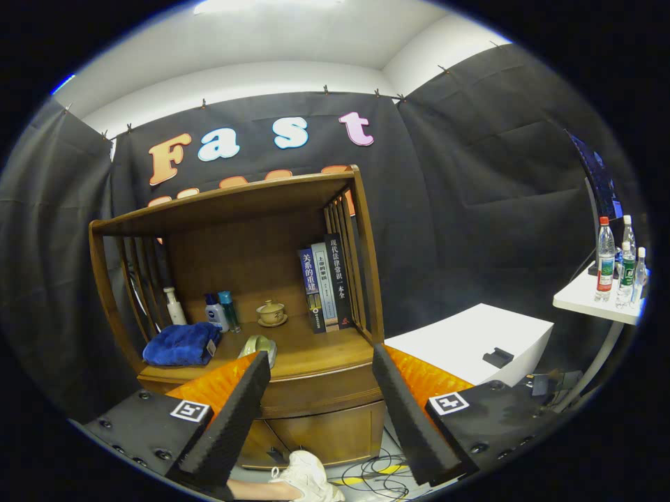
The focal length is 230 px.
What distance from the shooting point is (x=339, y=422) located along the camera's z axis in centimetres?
36.9

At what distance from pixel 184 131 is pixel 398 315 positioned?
1.82 metres

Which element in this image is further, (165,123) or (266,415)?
(165,123)

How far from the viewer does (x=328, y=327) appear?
56.5cm

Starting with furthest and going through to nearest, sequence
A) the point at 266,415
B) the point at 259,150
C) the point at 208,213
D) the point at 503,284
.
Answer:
the point at 259,150, the point at 503,284, the point at 208,213, the point at 266,415

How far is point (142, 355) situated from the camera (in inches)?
14.00

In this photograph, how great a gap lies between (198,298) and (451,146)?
1.57 metres

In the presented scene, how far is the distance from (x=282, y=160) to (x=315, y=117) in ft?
1.42

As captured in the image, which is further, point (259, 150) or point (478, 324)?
point (259, 150)

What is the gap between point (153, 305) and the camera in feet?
1.58

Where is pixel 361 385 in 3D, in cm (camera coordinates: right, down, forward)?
(6.1, 31.5, 39.1)

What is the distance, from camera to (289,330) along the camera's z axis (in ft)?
1.99

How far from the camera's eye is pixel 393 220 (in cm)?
125.4

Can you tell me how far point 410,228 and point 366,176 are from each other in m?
0.42

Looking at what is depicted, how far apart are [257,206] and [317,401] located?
52.2 centimetres

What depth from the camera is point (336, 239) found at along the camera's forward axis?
0.57 metres

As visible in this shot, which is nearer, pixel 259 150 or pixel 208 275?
pixel 208 275

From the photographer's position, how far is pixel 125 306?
80.4cm

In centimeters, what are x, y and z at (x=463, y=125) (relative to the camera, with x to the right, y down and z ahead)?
(78.4, -86.5, 100.4)

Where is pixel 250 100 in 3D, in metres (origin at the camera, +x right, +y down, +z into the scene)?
(-0.522, -1.147, 1.096)

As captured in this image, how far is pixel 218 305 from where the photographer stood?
61.3 centimetres

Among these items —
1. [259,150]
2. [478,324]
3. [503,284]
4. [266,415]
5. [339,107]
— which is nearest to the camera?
[266,415]

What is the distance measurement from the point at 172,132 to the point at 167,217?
45.24 inches
